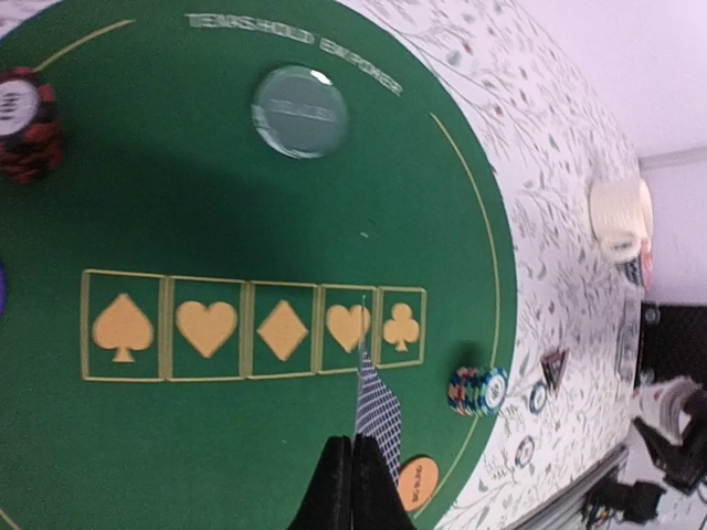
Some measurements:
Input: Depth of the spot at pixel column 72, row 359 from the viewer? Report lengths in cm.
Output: ~15 centimetres
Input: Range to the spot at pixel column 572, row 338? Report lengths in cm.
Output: ~43 centimetres
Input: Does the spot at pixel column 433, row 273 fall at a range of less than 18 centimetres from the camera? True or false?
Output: false
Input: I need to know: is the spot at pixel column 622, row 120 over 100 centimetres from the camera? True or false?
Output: false
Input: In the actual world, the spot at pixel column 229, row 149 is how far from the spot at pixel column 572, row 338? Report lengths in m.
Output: ~0.46 metres
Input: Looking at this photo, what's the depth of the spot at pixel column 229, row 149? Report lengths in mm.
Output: ~198 millimetres
